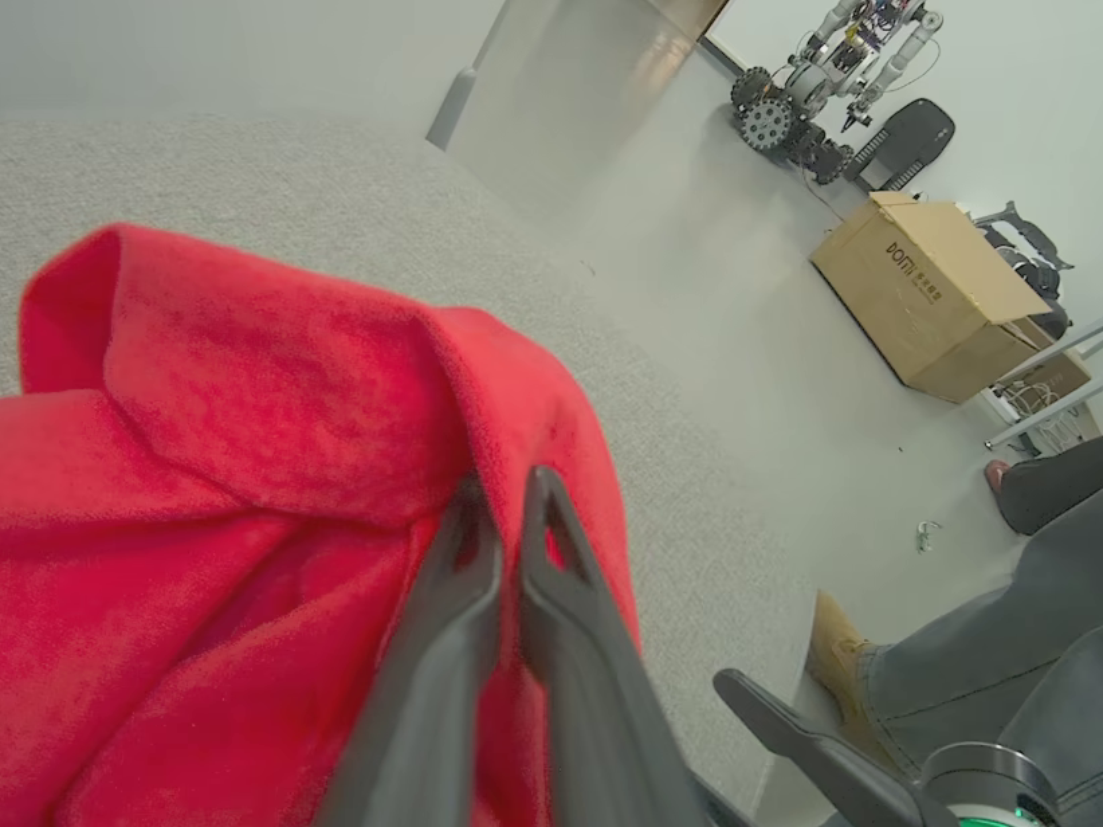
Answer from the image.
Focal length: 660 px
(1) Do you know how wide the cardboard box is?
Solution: About 51 cm.
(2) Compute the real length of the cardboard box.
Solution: About 72 cm.
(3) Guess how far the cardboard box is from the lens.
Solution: About 204 cm.
